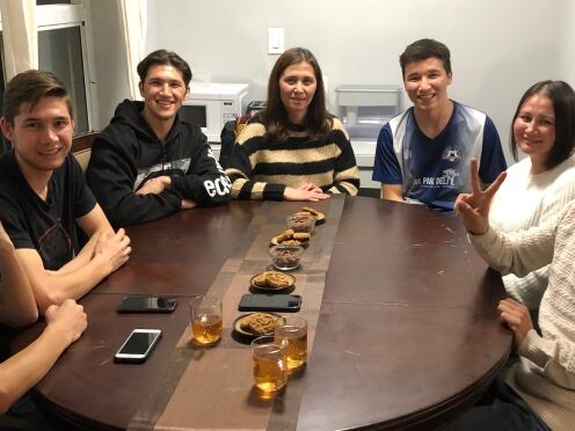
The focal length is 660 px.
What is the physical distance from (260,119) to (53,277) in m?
1.34

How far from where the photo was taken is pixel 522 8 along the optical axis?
13.2 ft

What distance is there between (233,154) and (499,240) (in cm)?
126

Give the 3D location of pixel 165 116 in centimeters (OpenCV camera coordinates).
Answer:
(-45, -37, 244)

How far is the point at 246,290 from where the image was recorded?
1.63 m

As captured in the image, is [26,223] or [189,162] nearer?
[26,223]

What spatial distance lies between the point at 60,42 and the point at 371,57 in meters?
1.88

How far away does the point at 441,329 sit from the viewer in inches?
56.4

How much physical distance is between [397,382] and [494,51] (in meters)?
3.37

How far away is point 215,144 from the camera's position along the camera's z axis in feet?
12.9

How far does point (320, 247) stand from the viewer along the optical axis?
1.93m

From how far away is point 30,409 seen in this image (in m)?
1.65

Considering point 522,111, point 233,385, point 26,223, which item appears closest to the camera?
point 233,385

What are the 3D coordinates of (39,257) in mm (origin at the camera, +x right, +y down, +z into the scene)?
(-633, 108, 1683)

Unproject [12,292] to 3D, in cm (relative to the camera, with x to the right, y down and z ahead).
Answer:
(-62, 17, 147)

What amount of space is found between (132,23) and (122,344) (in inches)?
103

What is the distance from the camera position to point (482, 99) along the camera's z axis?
4196 mm

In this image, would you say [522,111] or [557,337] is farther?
[522,111]

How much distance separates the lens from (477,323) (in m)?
1.47

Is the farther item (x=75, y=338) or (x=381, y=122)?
(x=381, y=122)

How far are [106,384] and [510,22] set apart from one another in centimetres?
363

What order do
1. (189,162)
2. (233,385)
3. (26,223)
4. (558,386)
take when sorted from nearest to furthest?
(233,385) → (558,386) → (26,223) → (189,162)

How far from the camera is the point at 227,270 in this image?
1751 mm
